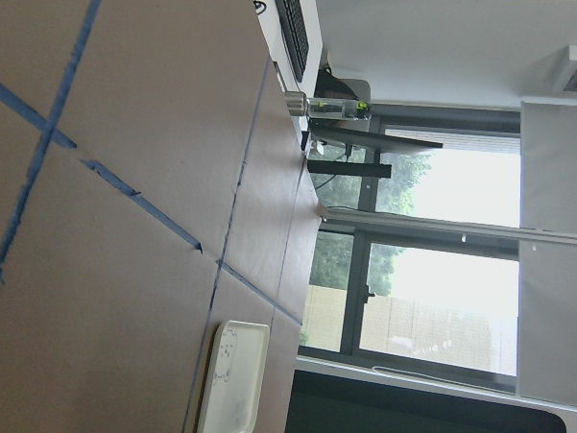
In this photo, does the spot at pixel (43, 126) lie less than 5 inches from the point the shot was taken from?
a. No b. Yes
a. No
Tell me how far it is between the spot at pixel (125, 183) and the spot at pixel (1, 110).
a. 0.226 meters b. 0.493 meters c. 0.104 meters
c. 0.104 meters
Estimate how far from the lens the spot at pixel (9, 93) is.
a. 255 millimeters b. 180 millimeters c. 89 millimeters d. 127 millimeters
a. 255 millimeters
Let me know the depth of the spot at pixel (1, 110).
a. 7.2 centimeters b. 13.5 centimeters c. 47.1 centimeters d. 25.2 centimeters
d. 25.2 centimeters
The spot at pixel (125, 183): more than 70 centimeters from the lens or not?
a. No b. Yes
a. No
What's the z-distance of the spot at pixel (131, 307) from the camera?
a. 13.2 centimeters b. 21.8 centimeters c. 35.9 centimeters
c. 35.9 centimeters
